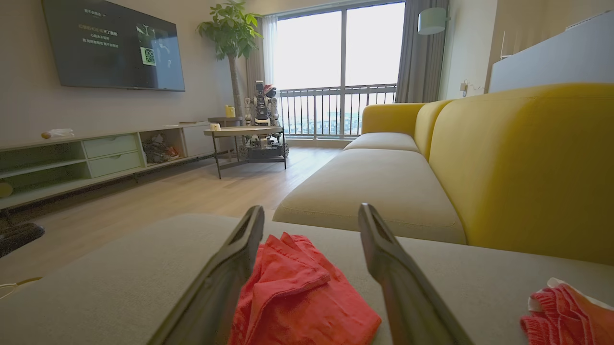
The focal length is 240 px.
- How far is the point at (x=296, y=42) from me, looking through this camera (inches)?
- Around 156.0 in
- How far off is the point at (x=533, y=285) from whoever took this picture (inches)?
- Around 13.2 in
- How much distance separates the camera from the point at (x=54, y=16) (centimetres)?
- Around 163.8 cm
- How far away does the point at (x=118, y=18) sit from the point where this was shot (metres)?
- Around 2.056 m
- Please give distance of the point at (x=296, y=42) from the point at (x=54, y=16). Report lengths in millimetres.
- Around 3131 mm
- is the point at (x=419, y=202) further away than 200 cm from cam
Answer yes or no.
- No
